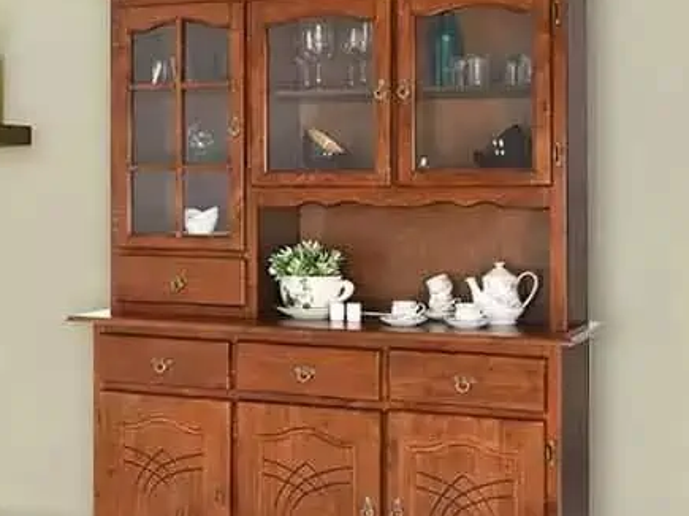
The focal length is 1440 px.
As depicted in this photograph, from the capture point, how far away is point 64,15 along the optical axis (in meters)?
4.65

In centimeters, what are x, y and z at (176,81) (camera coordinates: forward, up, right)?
(402, 49, -47)

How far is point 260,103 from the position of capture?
390cm

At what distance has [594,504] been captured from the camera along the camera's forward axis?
3991 millimetres

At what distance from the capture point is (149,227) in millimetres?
4101

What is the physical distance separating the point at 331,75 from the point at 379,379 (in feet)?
2.74

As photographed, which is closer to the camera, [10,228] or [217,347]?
[217,347]

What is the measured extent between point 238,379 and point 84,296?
1.00 m

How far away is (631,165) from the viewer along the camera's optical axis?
392cm

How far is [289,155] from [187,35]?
458mm

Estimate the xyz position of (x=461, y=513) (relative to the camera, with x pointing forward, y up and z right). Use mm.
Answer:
(3579, -642, 294)

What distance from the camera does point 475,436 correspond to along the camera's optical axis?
3.55 metres

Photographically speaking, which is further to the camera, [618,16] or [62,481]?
[62,481]

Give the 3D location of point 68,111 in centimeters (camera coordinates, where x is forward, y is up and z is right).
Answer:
(464, 47, -88)

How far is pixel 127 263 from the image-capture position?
4121mm

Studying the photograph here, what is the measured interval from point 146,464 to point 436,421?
0.88 metres

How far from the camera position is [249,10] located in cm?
391

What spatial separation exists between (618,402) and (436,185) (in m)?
0.82

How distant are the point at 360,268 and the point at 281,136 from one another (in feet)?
1.56

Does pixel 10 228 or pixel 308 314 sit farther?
pixel 10 228

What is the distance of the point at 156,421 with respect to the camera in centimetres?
395
